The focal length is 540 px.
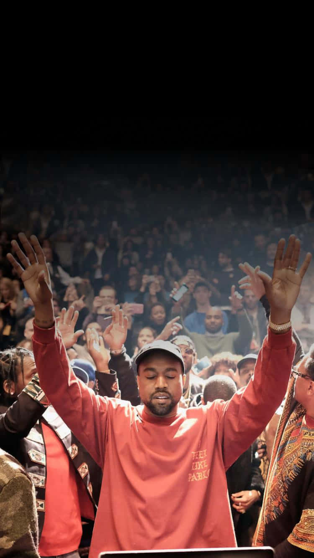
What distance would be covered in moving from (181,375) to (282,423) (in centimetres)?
75

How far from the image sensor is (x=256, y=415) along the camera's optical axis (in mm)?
2496

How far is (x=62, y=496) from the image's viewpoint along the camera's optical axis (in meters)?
2.94

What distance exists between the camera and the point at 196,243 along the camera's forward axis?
3422mm

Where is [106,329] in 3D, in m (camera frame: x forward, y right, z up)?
(3.25, -0.31, -0.31)

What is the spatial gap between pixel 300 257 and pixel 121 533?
1.90 metres

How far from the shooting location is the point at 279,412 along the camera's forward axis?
3.09 metres

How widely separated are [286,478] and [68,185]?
219 centimetres

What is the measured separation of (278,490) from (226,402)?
2.49 ft

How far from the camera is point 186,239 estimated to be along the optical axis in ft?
11.2

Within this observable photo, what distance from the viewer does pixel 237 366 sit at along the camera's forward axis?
3.27m

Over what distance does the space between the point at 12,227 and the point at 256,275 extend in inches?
59.9

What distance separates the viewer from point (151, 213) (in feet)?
11.3

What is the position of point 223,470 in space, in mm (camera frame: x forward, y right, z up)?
(2635, 328, -942)

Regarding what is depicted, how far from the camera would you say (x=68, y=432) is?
9.87ft

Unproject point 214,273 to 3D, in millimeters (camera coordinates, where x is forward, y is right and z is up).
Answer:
(3369, 361, 35)

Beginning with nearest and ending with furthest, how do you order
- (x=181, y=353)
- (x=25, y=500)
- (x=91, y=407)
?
(x=25, y=500) → (x=91, y=407) → (x=181, y=353)

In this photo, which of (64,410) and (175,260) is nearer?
(64,410)

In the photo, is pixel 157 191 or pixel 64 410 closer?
pixel 64 410

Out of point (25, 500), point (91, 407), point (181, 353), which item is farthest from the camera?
point (181, 353)

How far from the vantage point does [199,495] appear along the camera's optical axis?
2.54 metres

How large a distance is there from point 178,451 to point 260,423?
16.6 inches
